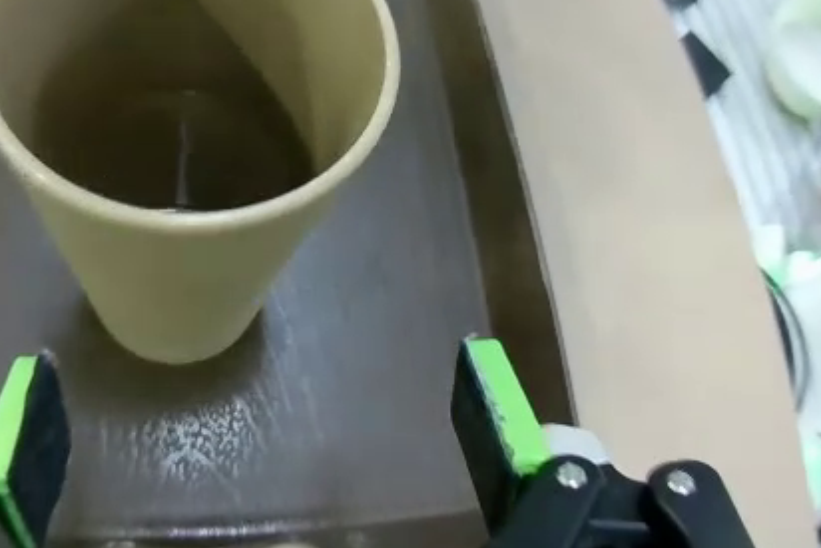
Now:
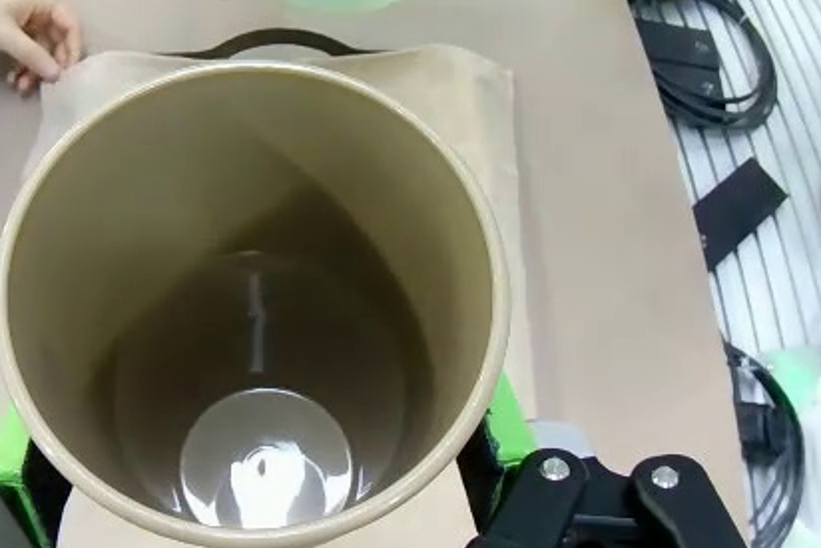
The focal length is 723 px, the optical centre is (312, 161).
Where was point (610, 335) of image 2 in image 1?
[622, 176]
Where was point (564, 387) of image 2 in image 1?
[581, 236]
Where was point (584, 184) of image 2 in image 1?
[566, 6]
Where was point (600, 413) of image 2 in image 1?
[625, 269]
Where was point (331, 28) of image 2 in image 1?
out of view
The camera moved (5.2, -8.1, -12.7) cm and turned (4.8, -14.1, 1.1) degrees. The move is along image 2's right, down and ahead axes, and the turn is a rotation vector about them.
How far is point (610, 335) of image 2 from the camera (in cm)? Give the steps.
In image 1: (622, 176)
Lens distortion: too large to triangulate
Depth by eye ≈ 43.3 cm
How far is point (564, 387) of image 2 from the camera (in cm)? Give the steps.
In image 1: (581, 236)
Lens distortion: too large to triangulate
Depth by eye ≈ 41.6 cm
